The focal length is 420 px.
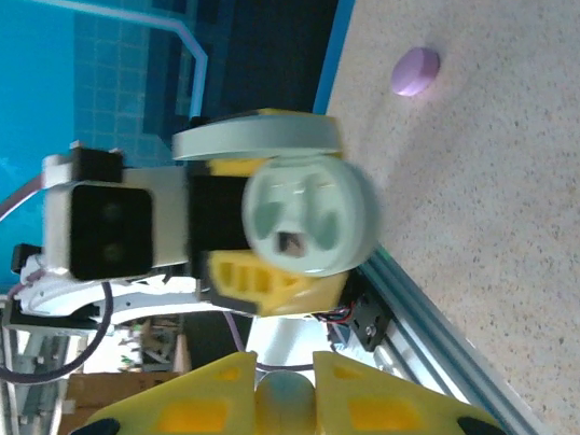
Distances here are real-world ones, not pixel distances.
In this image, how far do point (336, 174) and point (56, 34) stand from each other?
0.677 metres

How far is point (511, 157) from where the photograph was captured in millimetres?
362

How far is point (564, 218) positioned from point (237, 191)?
251 millimetres

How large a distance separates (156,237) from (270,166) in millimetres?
85

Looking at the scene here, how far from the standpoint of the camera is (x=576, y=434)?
296mm

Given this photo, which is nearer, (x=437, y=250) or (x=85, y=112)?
(x=437, y=250)

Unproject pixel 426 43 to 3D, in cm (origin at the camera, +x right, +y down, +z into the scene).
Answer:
(15.4, -19.7, 47.7)

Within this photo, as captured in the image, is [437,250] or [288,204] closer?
[288,204]

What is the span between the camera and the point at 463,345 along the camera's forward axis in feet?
1.309

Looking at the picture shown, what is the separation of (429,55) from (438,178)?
131 millimetres

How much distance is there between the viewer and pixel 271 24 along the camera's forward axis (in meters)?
0.711

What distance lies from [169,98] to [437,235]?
0.507 meters

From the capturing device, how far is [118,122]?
714mm

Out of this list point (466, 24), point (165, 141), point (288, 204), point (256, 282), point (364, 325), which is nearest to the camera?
point (288, 204)

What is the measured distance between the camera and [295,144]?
110 mm

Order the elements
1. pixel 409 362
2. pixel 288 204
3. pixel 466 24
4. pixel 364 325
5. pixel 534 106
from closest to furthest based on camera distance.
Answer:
pixel 288 204, pixel 534 106, pixel 466 24, pixel 409 362, pixel 364 325

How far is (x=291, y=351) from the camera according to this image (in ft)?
2.604

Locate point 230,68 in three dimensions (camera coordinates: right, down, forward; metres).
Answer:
(-0.104, -0.258, 0.726)

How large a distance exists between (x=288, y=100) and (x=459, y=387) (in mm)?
561

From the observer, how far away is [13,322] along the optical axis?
446 mm

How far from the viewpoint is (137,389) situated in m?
2.003

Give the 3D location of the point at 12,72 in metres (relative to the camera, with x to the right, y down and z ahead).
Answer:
(-0.429, -0.224, 0.634)

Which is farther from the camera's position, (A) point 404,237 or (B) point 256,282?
(A) point 404,237
